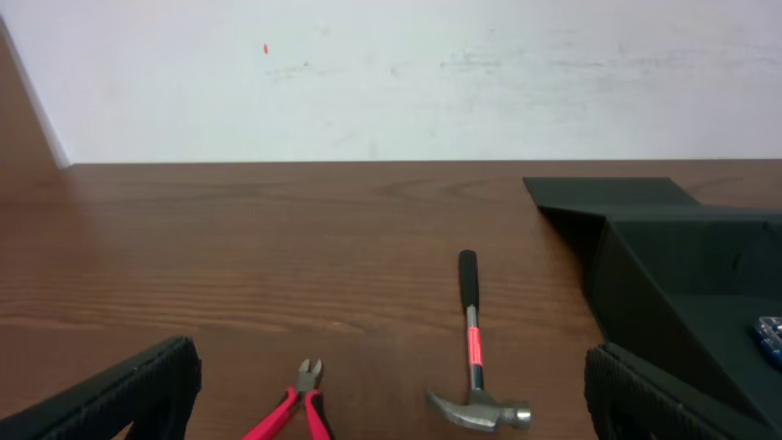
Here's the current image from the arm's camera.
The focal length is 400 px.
To line the gripper up with the pliers, it should move 6 centimetres left and 15 centimetres down.
From the look of it, the pliers are 27 centimetres from the camera.
